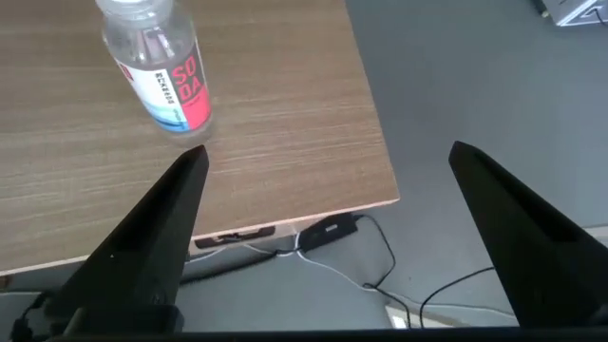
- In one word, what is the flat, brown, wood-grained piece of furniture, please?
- Table
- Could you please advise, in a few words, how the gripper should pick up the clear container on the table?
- Grip its sides gently.
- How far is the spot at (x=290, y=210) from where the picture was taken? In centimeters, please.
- around 35.6 cm
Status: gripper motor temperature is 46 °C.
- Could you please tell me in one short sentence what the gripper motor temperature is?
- The gripper motor temperature is 46 °C.
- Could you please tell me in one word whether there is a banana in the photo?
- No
